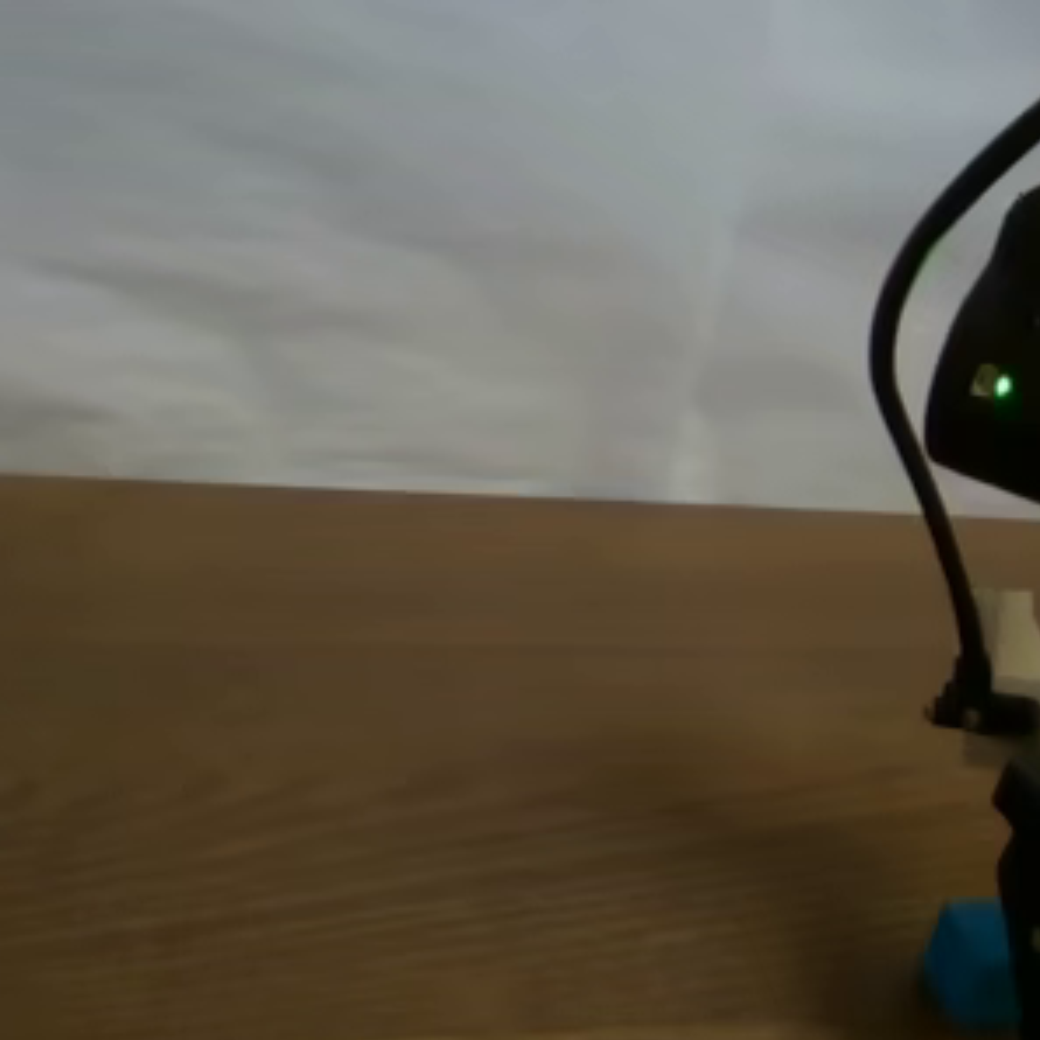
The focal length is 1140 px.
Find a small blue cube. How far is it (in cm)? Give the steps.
Position in the image: (964, 961)
Endpoints: (958, 901), (977, 1029)
Size in the image = √((977 − 958)² + (1029 − 901)²) = 129 px
True size ≈ 3.9 cm
Depth = focal length × true size ÷ size in the image = 1140 × 3.9 ÷ 129 = 34.5 cm
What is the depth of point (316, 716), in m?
0.446
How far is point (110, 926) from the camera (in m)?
0.339
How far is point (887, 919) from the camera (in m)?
0.386
